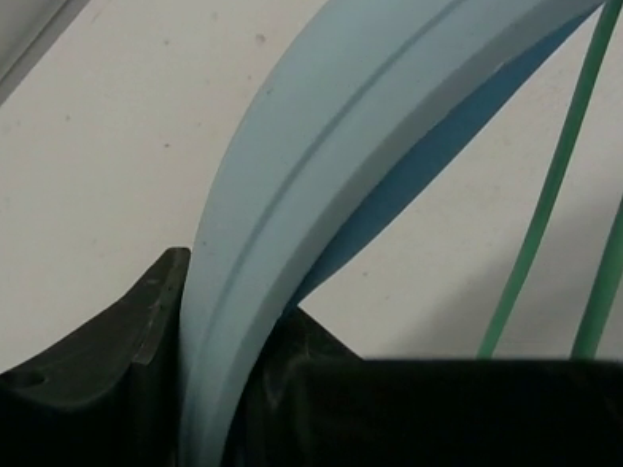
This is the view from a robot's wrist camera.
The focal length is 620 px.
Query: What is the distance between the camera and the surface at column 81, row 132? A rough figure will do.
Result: 47 cm
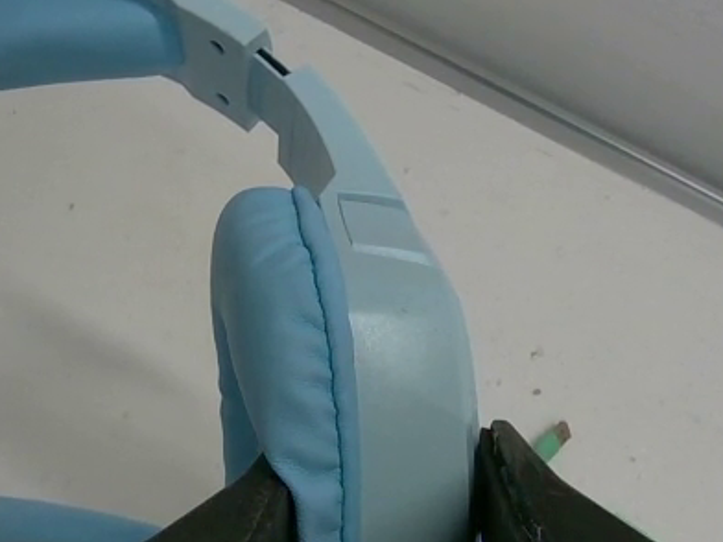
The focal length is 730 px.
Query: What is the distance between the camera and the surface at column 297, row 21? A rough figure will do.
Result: 60 cm
